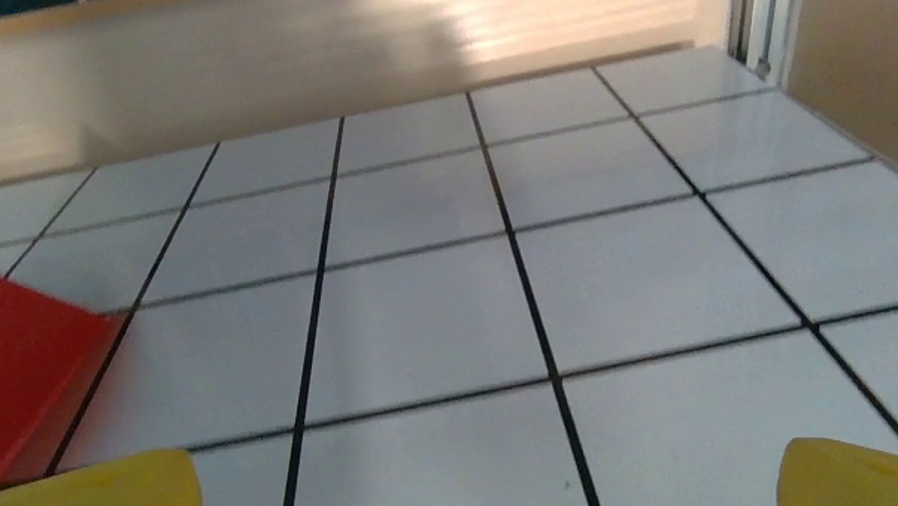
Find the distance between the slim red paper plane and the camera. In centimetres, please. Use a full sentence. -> Relative to the camera, the slim red paper plane sits at a depth of 26.7 cm.
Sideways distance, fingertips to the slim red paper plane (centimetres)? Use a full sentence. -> Laterally, the slim red paper plane lies away from the gripper tips by 19.6 cm left.
